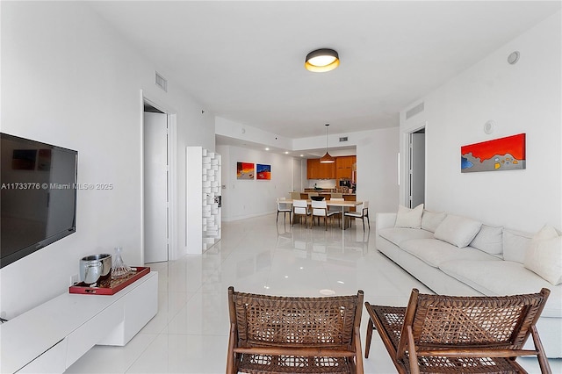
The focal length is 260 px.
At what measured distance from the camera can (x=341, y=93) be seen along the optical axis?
4.67 metres

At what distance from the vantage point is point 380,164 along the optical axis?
7766mm

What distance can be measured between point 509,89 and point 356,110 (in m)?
3.00

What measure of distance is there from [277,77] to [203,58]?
44.7 inches

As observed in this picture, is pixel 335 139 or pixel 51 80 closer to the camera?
pixel 51 80

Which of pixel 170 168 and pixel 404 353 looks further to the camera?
pixel 170 168

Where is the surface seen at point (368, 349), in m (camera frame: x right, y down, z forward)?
(0.62, 1.16, 1.85)

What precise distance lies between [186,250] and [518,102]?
16.7 feet

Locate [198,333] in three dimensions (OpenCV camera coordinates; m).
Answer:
(-0.69, 1.22, 2.17)

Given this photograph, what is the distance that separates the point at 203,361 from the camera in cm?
183

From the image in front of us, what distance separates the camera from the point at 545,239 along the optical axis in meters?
2.18

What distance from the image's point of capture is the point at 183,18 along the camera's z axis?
2.51m

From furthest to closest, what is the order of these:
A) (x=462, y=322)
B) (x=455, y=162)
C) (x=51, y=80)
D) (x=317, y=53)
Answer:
(x=455, y=162) > (x=317, y=53) > (x=51, y=80) > (x=462, y=322)

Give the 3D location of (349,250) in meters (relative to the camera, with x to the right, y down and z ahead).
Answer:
(1.25, 1.17, 4.77)

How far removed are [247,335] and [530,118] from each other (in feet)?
11.3

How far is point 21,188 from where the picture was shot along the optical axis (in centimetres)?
142

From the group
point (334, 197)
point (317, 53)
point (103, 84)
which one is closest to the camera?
point (103, 84)

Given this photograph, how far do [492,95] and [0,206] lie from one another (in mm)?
4613

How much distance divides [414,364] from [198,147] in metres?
4.44

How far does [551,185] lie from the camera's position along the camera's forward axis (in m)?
2.50

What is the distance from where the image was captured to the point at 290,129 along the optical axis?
7.82 metres

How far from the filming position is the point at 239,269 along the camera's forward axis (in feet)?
12.2

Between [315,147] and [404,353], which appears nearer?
[404,353]
